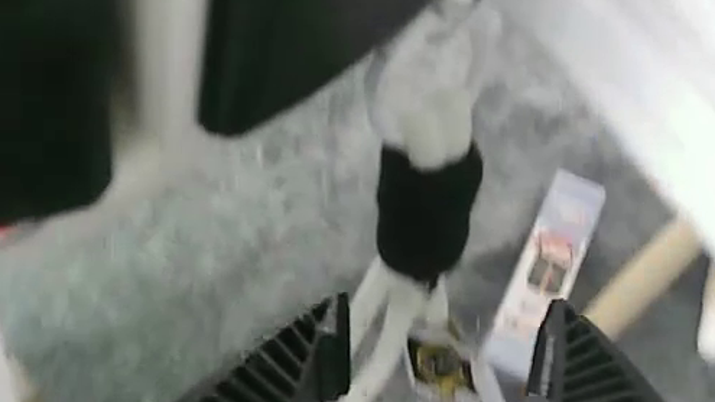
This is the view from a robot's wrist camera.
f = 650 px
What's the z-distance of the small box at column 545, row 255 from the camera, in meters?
It's roughly 0.184m from the lens.
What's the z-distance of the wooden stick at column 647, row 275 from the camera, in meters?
It's roughly 0.190m from the lens.
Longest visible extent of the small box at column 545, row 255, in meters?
It measures roughly 0.063m.
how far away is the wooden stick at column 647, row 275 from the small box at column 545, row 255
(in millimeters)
It comes to 32mm.
